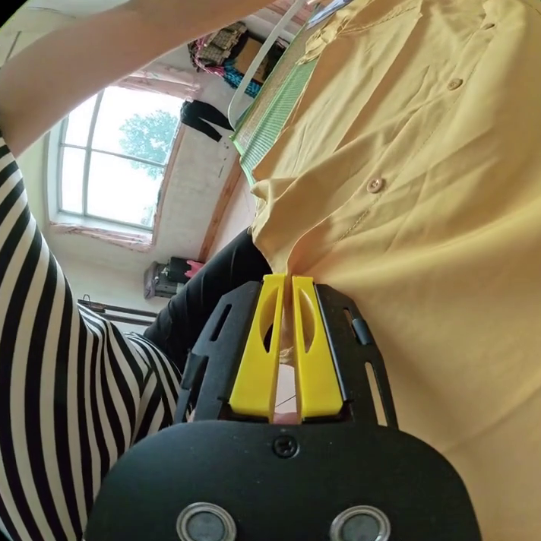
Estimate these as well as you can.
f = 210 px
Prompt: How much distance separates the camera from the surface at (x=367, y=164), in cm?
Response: Approx. 16.9 cm.

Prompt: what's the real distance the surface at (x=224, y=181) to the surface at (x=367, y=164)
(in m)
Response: Approx. 3.114 m.

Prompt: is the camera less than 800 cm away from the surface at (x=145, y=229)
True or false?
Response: True.

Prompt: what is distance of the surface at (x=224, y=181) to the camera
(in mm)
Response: Approx. 2944 mm.

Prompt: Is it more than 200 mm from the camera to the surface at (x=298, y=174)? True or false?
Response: True.

